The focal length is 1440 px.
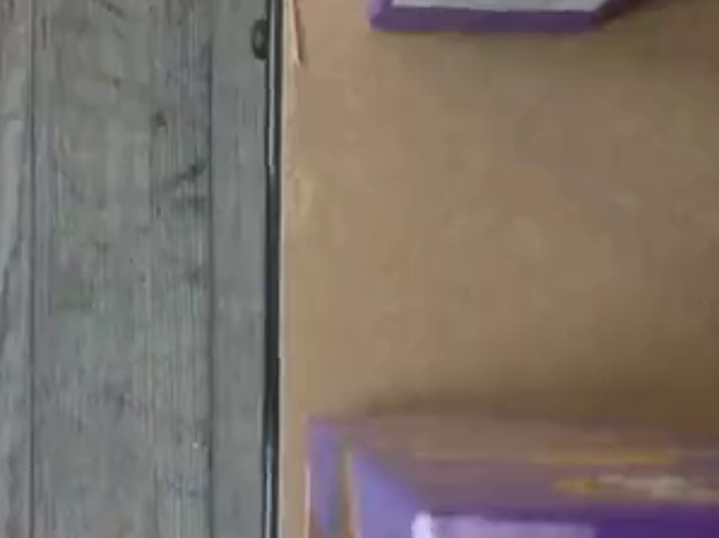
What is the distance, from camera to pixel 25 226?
1.243ft

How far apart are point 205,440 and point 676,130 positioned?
0.477 ft

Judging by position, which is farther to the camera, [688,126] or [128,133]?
[128,133]

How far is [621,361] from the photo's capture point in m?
0.322

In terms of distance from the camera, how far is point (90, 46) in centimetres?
38.3

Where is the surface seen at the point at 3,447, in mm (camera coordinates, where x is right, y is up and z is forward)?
(-94, -47, 375)

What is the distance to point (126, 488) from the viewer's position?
1.243 feet

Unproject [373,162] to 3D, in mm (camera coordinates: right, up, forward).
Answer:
(3, 23, 319)

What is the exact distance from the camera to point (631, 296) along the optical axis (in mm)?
322

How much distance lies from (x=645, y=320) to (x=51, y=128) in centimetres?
16.3

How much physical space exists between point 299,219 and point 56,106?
0.098 m

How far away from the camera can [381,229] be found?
0.319 metres

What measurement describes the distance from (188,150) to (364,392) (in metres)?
0.101

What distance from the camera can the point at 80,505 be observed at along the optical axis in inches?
14.85

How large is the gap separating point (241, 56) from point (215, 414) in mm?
96

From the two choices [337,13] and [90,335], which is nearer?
[337,13]

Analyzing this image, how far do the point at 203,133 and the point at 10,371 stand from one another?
81 mm

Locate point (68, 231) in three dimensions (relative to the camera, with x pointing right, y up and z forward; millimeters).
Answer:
(-77, 10, 380)

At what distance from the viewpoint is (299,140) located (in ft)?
1.047

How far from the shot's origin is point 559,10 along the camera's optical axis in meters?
0.304

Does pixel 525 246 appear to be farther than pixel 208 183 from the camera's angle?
No
